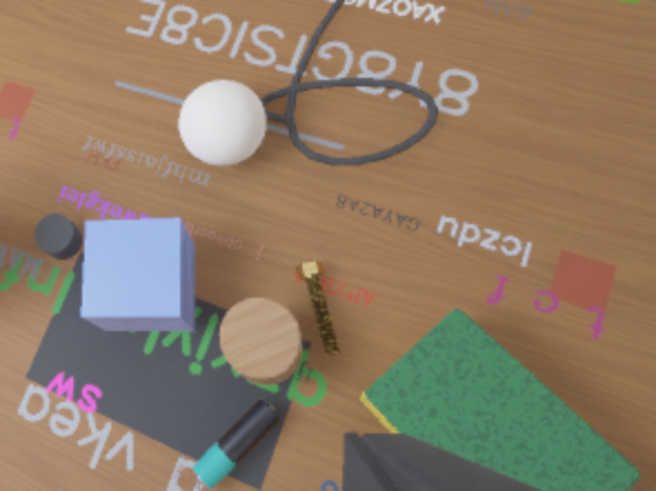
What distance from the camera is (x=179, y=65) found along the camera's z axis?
0.45 meters

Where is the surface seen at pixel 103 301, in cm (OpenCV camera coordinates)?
(-11.6, 3.0, 36.0)

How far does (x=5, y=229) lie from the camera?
0.42 metres

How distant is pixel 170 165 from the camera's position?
43.3 cm

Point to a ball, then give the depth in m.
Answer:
[223,123], 0.391 m

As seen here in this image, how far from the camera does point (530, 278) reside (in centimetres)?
42.5

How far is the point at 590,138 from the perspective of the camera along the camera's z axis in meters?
0.45

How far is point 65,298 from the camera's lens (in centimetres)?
41.0

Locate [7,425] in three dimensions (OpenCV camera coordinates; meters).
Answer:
(-0.182, 0.105, 0.391)

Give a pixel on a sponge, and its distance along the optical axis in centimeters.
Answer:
[497,416], 37.0 centimeters

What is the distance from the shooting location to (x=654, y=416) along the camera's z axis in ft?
1.35

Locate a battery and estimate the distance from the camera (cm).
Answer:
(236, 443), 38.3 cm

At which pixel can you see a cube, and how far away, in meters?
(138, 274), 0.364 meters

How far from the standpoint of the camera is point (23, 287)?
410mm

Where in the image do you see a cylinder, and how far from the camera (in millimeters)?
(261,341), 369 millimeters
